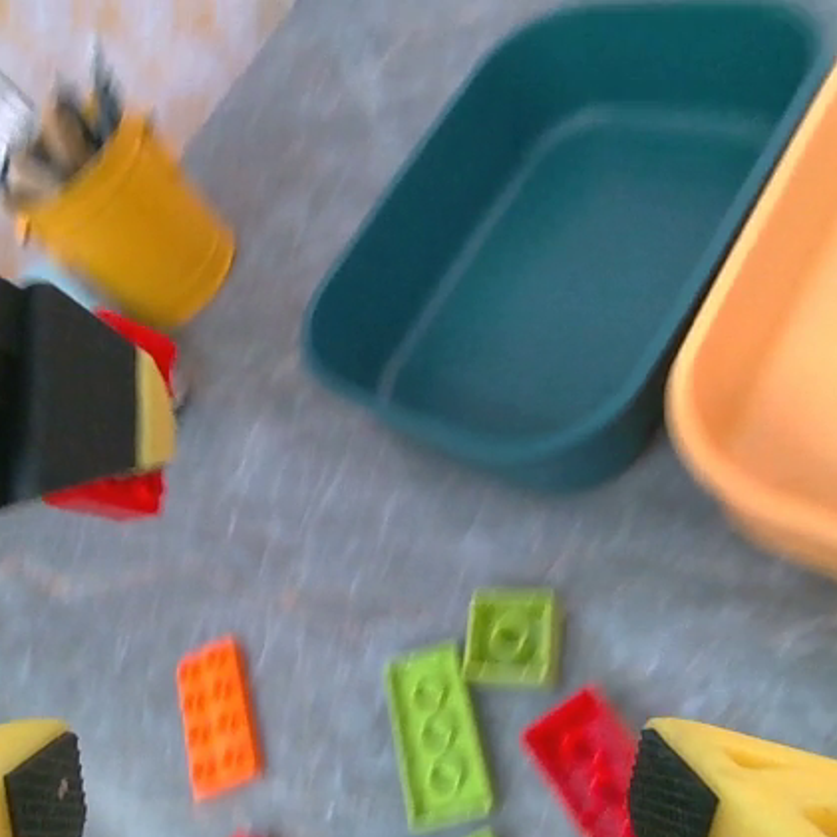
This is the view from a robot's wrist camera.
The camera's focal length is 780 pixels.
Facing the camera, which way do I nudge the lime green lego at (x=444, y=768) so it gets nearer the small orange plastic brick at (x=217, y=716), my left or right?

right

To push the lime green lego at (x=444, y=768) away from the small orange plastic brick at (x=217, y=716), should I put my hand on the left or right side of the lime green lego at (x=444, y=768), as seen from the camera?

left

Suppose two grippers wait at opposite side edges of the image. Which one, right or left, has the longer reach to the orange tub at (x=824, y=394)?

left

